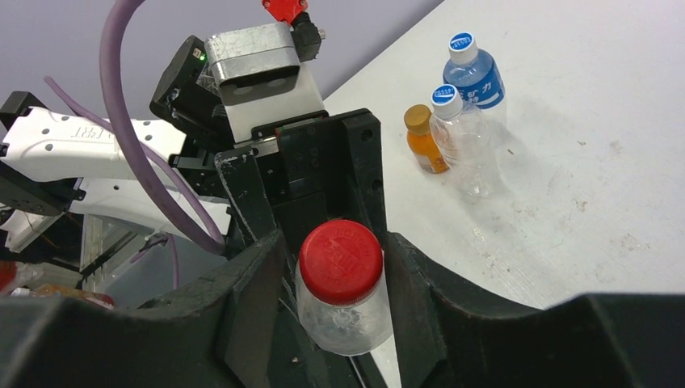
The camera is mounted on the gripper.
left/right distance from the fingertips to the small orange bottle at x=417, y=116 right: 11.5 cm
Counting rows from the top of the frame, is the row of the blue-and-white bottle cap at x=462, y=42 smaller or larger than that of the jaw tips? smaller
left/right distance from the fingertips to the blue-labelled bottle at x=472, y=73 right: 16.5 cm
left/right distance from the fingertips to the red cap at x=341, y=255 right: 0.3 cm
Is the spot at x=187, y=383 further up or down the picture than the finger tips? down
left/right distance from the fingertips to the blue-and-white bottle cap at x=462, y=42 right: 14.6 cm
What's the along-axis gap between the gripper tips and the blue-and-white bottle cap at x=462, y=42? 31.1 cm
